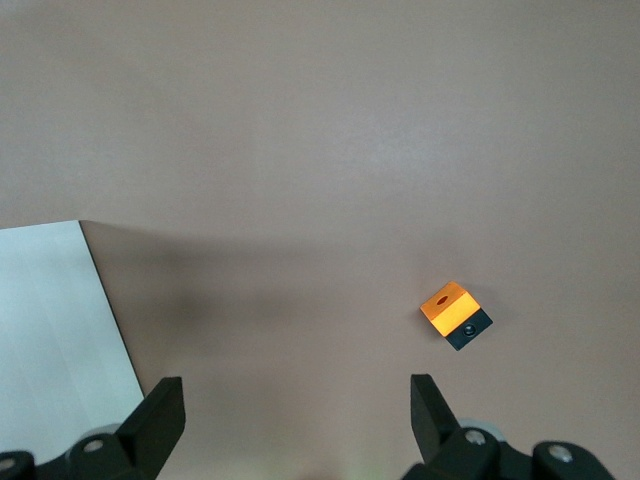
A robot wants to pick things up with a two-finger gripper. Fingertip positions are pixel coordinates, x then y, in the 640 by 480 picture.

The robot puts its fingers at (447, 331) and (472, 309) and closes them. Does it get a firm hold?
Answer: No

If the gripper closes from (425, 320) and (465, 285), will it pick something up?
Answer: Yes

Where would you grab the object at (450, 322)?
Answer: [[434, 334], [478, 297]]

